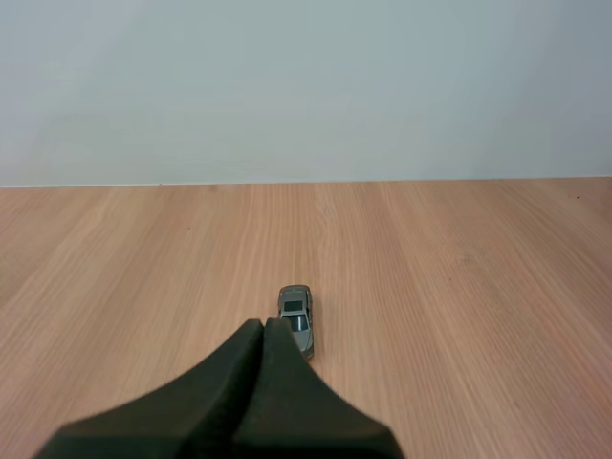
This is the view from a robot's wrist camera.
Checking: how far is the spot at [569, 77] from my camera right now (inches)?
16.6 inches
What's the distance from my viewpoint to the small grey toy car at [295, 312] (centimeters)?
27.0 centimeters
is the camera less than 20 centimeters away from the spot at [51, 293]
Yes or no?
no
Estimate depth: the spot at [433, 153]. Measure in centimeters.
47.0 centimeters
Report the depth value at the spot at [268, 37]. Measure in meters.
0.386 meters
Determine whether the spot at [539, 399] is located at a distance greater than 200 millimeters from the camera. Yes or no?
yes
